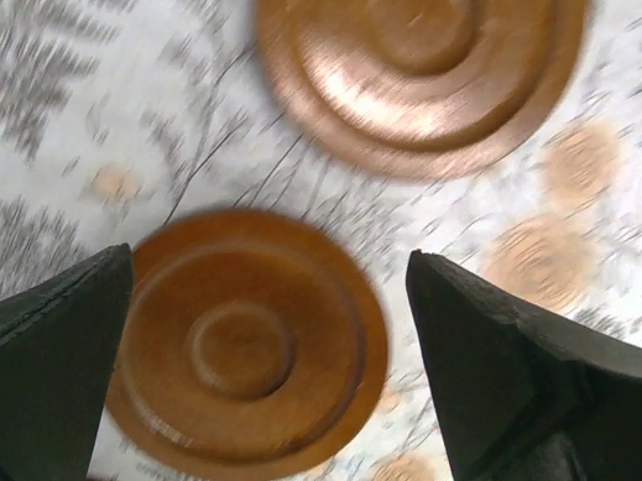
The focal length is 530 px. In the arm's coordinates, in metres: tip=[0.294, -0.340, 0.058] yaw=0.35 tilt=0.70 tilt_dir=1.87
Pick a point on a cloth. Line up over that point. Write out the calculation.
Cloth: pixel (11, 102)
Going straight down, the gripper lands at: (267, 231)
Offset right in the picture ≈ -0.088 m
Offset up in the picture ≈ 0.046 m
Picture right, in the arm's axes = (cos(yaw), sin(yaw)) = (cos(0.35), sin(0.35)) = (0.939, 0.343)
Picture up, in the arm's axes = (-sin(yaw), cos(yaw)) = (-0.343, 0.939)
Move = offset right * picture right + offset up * picture up = -0.088 * (0.939, 0.343) + 0.046 * (-0.343, 0.939) = (-0.098, 0.013) m
Target = tip + move = (0.294, -0.340) + (-0.098, 0.013) = (0.196, -0.327) m
Length of the move = sqrt((-0.098)^2 + 0.013^2) = 0.099 m
Lined up before the move (within 0.02 m)? 0.099 >= 0.02, so no
